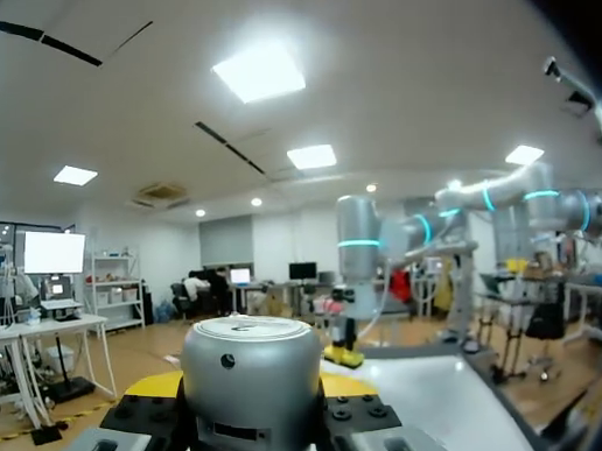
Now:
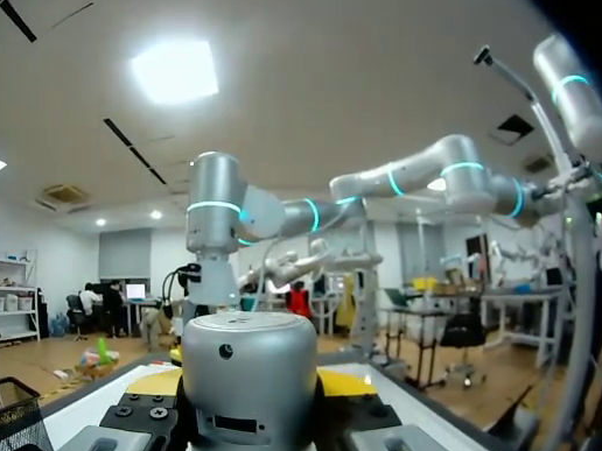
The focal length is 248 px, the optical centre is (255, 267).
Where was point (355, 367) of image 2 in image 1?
[452, 359]
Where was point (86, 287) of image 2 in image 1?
[190, 274]
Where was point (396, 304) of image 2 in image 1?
[489, 290]
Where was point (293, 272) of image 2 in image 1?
[401, 262]
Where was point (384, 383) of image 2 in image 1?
[471, 374]
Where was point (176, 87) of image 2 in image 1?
[264, 87]
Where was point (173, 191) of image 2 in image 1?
[272, 179]
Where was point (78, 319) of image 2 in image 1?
[184, 306]
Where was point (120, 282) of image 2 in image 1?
[225, 268]
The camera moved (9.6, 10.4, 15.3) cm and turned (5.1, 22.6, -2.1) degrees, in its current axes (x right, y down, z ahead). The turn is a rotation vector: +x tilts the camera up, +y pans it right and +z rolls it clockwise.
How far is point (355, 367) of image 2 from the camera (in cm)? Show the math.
In image 1: (452, 359)
Lens distortion: too large to triangulate
Estimated depth ≈ 54.8 cm
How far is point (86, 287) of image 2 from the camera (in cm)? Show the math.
In image 1: (190, 274)
Lens distortion: too large to triangulate
Estimated depth ≈ 444.7 cm
